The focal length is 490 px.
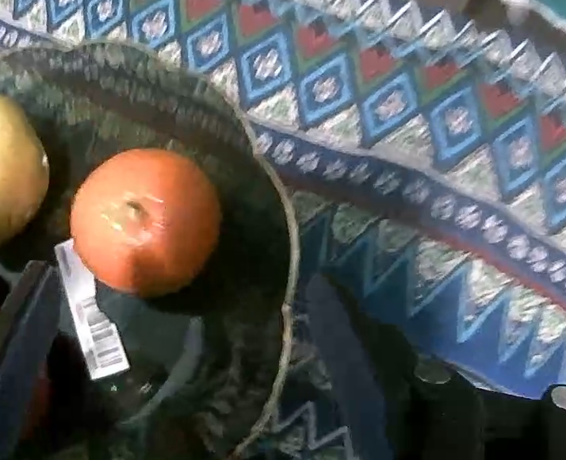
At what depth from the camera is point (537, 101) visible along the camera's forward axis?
22.3cm

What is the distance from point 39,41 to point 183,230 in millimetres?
186

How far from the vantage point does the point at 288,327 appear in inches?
6.54

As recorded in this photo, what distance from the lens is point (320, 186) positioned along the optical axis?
229 millimetres

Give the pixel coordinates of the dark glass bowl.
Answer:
[266,185]

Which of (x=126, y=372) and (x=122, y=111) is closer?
(x=126, y=372)

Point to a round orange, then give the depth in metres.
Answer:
(147, 221), 0.181 metres

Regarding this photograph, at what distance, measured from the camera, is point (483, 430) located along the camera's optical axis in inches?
2.67

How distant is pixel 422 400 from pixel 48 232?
221 mm

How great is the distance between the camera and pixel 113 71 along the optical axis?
0.830 feet

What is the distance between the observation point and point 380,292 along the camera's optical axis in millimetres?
205

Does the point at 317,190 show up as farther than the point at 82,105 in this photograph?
No

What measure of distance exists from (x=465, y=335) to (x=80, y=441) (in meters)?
0.180

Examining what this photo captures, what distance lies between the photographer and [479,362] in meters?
0.199

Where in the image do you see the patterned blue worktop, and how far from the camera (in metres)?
[480, 146], 0.219 metres

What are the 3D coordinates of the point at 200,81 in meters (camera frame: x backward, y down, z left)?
(-0.200, -0.063, 0.035)

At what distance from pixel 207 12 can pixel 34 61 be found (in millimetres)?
102

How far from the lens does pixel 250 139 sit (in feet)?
0.622

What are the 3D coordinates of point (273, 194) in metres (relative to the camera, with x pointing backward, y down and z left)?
(-0.183, -0.013, 0.003)

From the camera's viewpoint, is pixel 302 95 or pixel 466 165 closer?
pixel 466 165
